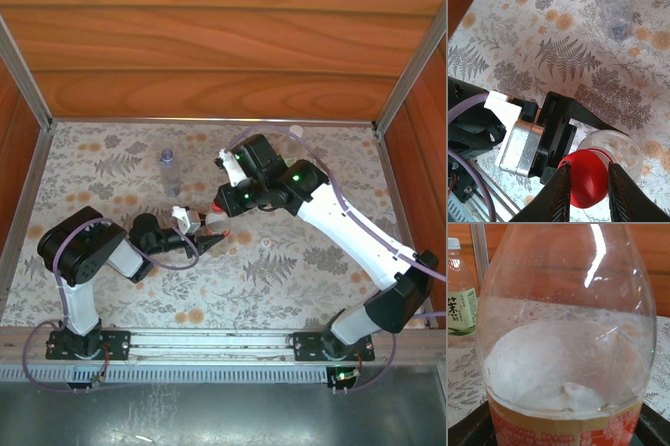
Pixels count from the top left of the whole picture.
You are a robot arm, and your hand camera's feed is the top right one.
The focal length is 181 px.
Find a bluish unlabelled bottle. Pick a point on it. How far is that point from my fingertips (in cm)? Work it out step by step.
Where the fingertips would meet: at (589, 172), depth ≈ 9.6 cm
Bluish unlabelled bottle: at (615, 18), depth ≈ 28.8 cm
Ahead = object depth - fingertip depth = 28.8 - 9.6 = 19.2 cm
Right of the fingertips ≈ 4.6 cm
Down from the fingertips ≈ -18.3 cm
Total distance = √(ahead² + right² + down²) = √(19.2² + 4.6² + (-18.3)²) = 26.9 cm
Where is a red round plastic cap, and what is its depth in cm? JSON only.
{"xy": [588, 183], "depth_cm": 9.3}
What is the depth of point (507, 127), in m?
0.151
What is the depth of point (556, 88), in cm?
38.7
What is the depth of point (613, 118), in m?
0.343
